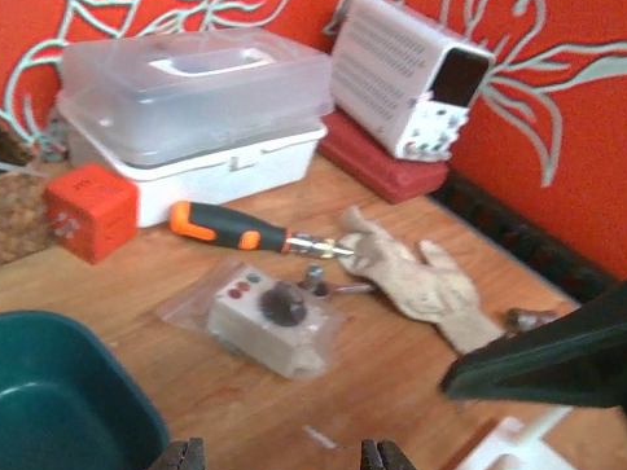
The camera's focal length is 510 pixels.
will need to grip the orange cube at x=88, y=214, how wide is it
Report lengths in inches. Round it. 3 in
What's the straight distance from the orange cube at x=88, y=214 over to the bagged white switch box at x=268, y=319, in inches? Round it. 7 in
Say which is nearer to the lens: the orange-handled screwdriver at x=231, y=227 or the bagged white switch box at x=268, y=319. The bagged white switch box
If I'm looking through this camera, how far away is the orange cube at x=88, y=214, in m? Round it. 0.42 m
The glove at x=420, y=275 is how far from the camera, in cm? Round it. 51 cm
